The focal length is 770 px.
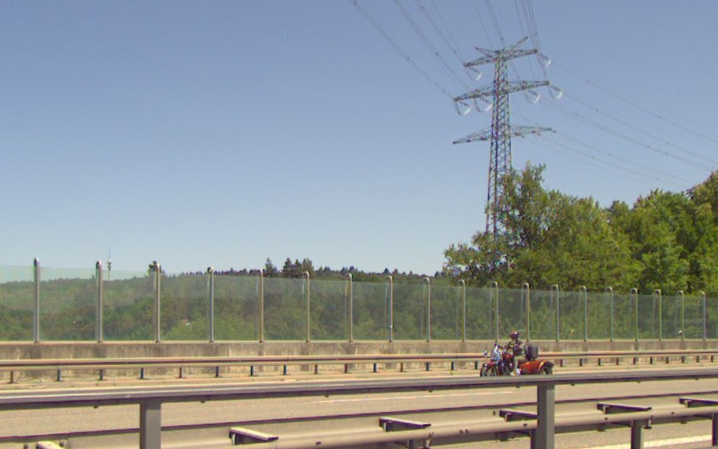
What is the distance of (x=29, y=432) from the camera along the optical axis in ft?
33.3

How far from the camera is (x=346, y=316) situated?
2953 cm

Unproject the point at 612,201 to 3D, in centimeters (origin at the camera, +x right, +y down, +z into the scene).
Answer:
(2557, -198, 8404)

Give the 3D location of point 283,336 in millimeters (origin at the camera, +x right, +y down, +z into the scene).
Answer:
(-2769, 3910, 27747)

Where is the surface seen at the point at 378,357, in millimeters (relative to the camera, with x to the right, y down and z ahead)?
(736, 5045, 30293)

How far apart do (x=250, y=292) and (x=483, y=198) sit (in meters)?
48.3

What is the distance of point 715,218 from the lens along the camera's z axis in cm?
7377

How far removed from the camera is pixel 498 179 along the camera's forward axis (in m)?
74.0

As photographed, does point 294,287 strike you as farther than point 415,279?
No

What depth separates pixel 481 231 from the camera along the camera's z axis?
69482 millimetres

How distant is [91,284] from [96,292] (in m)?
0.36

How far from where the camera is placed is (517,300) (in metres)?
35.8

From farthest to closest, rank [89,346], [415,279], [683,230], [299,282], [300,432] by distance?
[683,230] → [415,279] → [299,282] → [89,346] → [300,432]

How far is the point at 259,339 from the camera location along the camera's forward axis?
2694 cm

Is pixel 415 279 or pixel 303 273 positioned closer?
pixel 303 273

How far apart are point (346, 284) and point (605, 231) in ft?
177

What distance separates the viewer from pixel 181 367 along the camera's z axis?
24.9 meters

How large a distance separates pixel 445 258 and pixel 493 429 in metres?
69.0

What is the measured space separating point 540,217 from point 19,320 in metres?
58.8

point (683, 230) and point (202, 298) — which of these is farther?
point (683, 230)

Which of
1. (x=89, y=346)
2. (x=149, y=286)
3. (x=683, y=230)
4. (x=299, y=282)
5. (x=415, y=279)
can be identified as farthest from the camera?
(x=683, y=230)

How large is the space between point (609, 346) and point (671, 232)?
121 feet

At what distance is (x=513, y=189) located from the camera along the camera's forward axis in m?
71.9
